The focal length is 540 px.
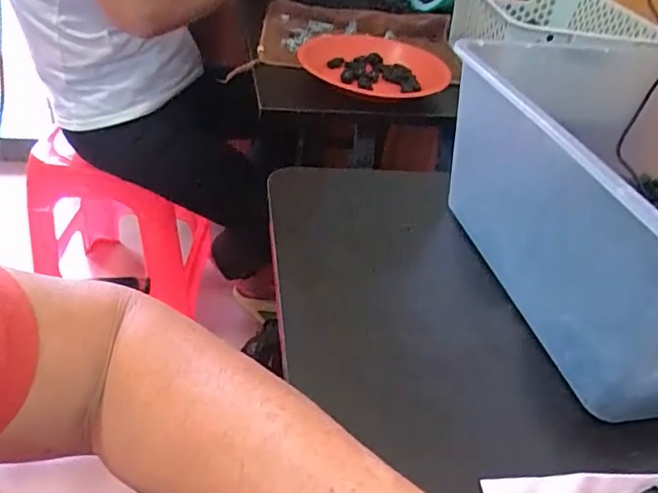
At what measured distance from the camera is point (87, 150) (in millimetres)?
953

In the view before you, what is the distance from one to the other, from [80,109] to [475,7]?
675 millimetres

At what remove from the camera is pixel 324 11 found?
36.25 inches

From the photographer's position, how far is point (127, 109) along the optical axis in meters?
0.921

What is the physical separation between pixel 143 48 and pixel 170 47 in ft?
0.177

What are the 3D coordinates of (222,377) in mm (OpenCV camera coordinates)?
(-52, 64, 265)

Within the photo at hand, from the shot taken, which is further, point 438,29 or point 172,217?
point 172,217

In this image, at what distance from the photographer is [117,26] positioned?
0.780 m

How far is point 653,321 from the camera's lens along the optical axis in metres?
0.289

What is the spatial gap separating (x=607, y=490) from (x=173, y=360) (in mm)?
243

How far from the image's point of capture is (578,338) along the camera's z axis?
354mm

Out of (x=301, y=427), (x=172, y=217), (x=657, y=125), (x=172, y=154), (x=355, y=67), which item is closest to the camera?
(x=301, y=427)

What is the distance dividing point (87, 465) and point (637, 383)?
0.978 m

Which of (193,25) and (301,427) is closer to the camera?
(301,427)

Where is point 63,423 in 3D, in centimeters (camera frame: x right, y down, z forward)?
(-13.3, 8.9, 26.8)

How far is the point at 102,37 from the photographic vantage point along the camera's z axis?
823 mm

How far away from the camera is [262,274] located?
129.2cm

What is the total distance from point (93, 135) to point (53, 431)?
30.70 inches

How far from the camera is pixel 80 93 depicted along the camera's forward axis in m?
0.886

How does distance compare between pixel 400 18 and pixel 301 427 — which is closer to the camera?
pixel 301 427

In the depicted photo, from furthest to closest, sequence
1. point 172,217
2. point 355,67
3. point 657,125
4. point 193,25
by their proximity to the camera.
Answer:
1. point 172,217
2. point 193,25
3. point 355,67
4. point 657,125

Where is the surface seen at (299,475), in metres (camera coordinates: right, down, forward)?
(-0.013, 0.096, 0.228)

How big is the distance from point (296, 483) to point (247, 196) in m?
0.797
